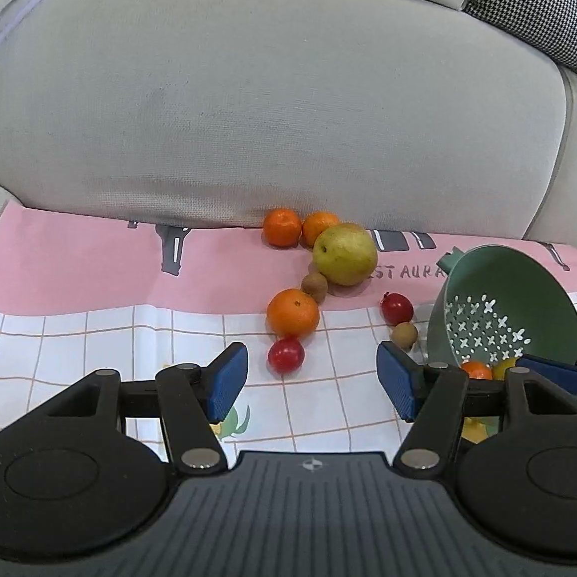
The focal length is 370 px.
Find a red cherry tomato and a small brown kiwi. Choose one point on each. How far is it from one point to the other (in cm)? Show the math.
Red cherry tomato: at (286, 354), depth ~ 30.4 cm
Small brown kiwi: at (313, 285), depth ~ 35.8 cm
Difference in the image plane ~ 6.0 cm
Depth difference = 35.8 - 30.4 = 5.4 cm
Total distance = sqrt(difference in the image plane**2 + depth difference**2) = sqrt(6.0**2 + 5.4**2) = 8.1 cm
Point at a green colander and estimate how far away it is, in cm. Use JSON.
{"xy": [499, 307], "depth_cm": 40.1}
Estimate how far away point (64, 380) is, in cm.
24.3
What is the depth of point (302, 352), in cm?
31.4
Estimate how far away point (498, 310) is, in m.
0.402
